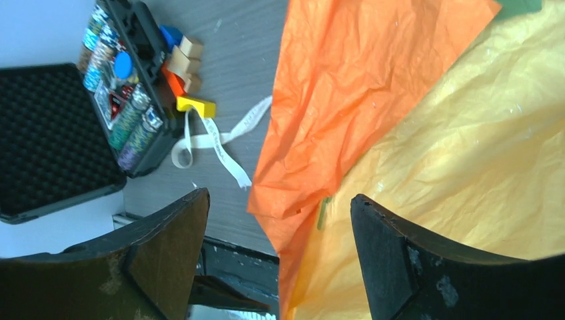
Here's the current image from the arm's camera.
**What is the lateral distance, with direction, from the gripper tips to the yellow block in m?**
0.130 left

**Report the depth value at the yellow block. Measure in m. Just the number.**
0.480

